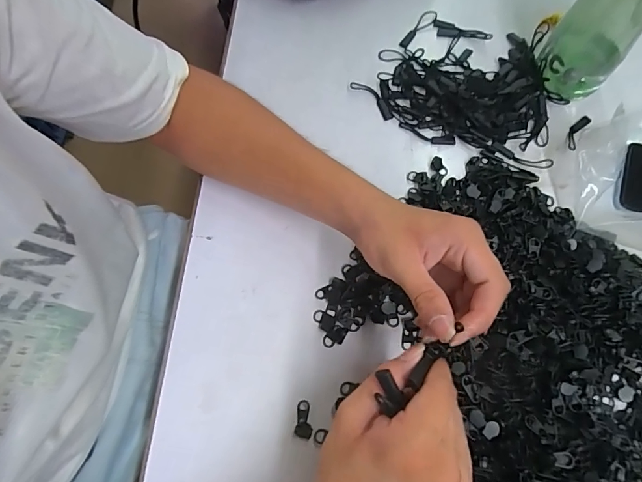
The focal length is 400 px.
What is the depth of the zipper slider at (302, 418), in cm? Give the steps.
Edges: (307, 400), (302, 439)
Real size ≈ 3.1 cm
Size in pixels = √((307 - 302)² + (439 - 400)²) = 39 px
Distance = focal length × real size / size in pixels = 400 × 3.1 / 39 = 31.8 cm
